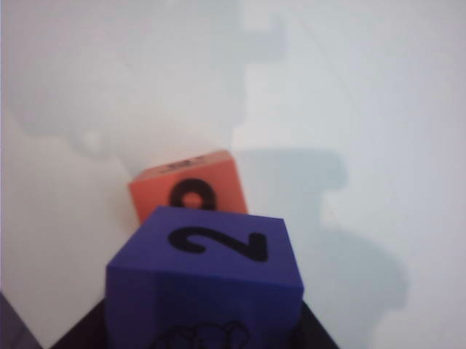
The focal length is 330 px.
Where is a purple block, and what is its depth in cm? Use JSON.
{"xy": [201, 279], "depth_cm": 8.3}
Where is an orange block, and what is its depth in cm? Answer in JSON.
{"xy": [201, 182], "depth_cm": 15.1}
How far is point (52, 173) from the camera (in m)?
0.192
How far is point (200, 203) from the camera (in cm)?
15.3
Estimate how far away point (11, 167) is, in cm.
19.0
